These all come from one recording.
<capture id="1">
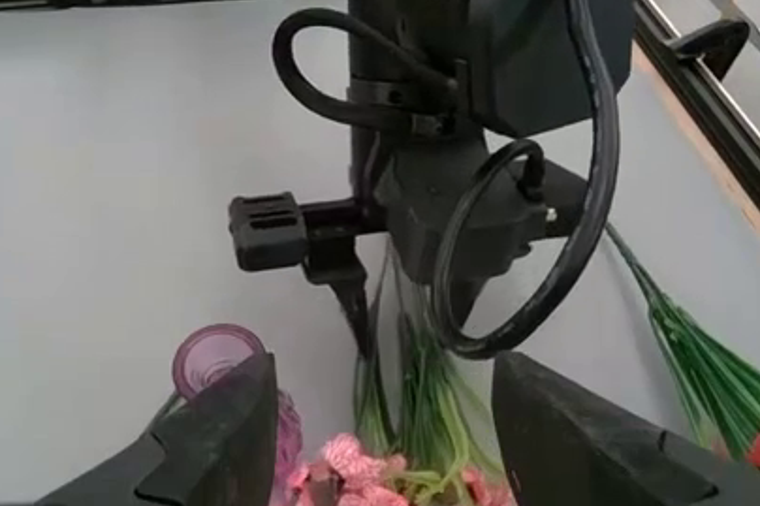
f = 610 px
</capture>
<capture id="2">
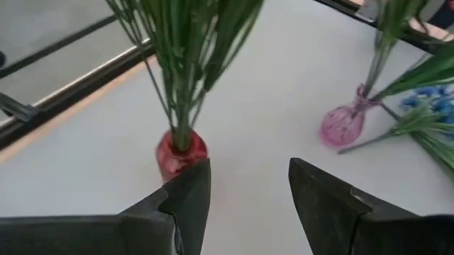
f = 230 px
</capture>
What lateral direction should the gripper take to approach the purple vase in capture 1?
Left
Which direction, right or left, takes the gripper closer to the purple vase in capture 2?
Right
